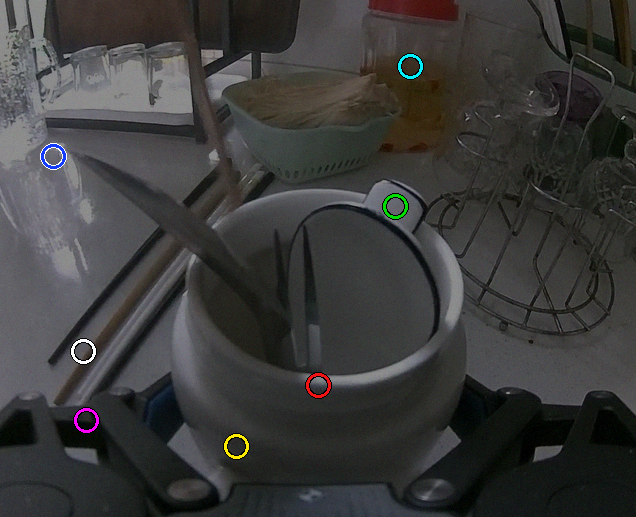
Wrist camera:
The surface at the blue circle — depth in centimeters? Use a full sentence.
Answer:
The surface at the blue circle is at a depth of 39.2 centimetres.
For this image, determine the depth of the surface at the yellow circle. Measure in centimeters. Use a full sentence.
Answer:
Measured from the camera, the surface at the yellow circle is 7.9 centimetres away.
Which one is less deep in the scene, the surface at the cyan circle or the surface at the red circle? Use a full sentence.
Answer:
Comparing the surface at the cyan circle with the surface at the red circle, the nearer to the camera is the surface at the red circle.
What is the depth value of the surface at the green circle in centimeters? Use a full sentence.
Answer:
Seen from the camera, the surface at the green circle lies at a depth of 10.3 centimetres.
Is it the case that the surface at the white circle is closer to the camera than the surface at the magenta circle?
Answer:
No
